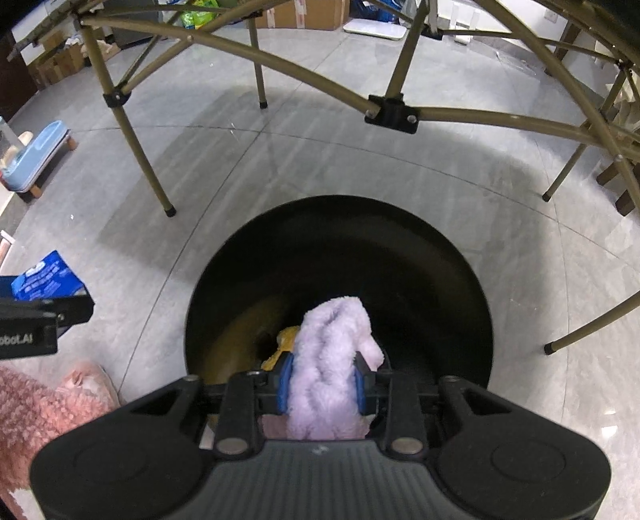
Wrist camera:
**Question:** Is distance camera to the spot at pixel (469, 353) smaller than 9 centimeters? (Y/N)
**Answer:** N

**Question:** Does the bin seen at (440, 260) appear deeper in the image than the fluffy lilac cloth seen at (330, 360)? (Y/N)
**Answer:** Y

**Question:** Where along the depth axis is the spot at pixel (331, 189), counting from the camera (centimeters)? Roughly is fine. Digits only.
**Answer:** 60

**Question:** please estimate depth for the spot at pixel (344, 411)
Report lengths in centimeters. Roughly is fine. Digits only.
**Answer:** 10

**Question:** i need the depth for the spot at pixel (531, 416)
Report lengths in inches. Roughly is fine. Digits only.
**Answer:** 2

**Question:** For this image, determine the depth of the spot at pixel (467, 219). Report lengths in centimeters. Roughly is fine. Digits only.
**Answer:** 58

